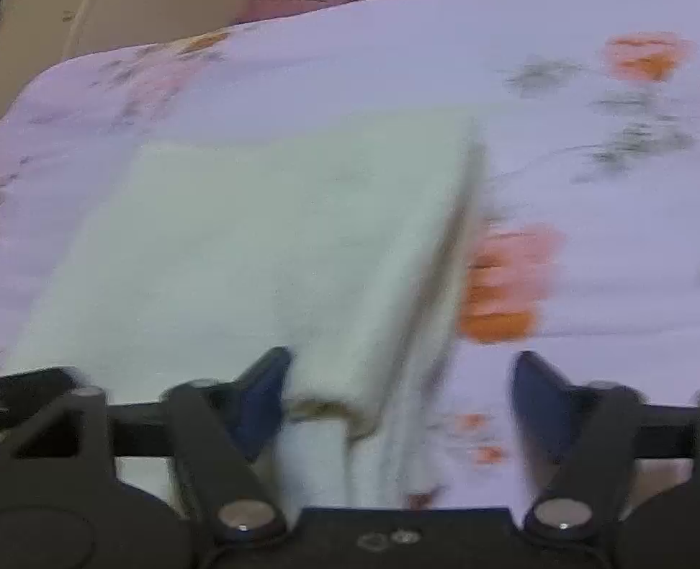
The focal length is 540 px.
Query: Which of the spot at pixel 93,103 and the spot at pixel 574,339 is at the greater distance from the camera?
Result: spot at pixel 93,103
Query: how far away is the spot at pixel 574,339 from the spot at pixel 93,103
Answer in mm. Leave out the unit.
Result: 534
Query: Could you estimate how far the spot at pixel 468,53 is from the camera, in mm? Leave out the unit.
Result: 319
